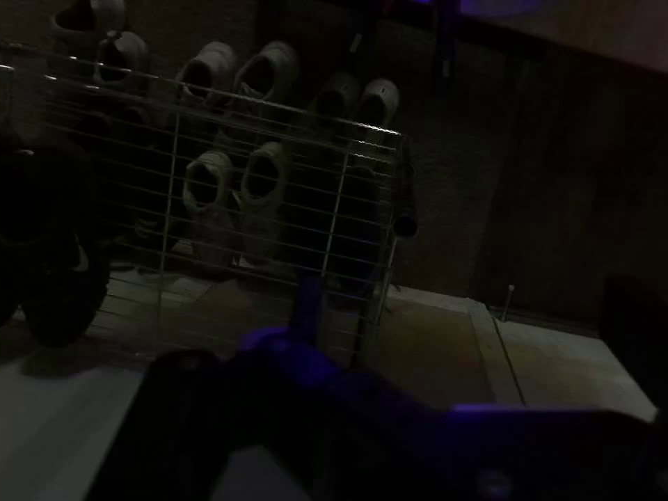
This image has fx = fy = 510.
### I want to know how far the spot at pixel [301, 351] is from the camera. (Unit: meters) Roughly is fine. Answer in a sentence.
The spot at pixel [301, 351] is at a depth of 0.12 m.

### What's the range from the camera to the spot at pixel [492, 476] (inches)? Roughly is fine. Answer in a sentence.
The distance from the camera to the spot at pixel [492, 476] is 3 in.

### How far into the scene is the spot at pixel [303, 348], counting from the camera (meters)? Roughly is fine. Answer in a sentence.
The spot at pixel [303, 348] is at a depth of 0.12 m.

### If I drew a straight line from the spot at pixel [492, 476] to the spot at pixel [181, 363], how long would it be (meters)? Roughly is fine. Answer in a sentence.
Taking depth into account, the spot at pixel [492, 476] and the spot at pixel [181, 363] are 0.07 m apart.

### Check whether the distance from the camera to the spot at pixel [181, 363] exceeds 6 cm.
Yes.

